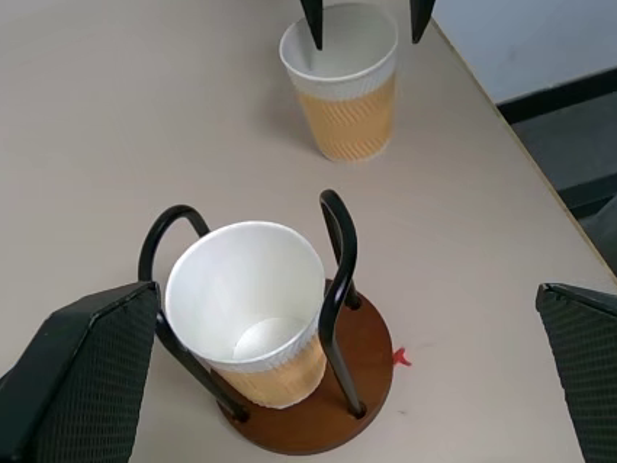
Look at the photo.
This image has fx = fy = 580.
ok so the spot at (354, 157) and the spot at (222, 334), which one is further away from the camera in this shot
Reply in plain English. Farther: the spot at (354, 157)
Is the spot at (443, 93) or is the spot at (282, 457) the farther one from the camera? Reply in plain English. I think the spot at (443, 93).
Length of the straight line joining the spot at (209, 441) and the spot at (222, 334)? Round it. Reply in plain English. Close to 0.07 m.
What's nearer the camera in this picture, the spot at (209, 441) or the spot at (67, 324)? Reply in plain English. Closer: the spot at (67, 324)
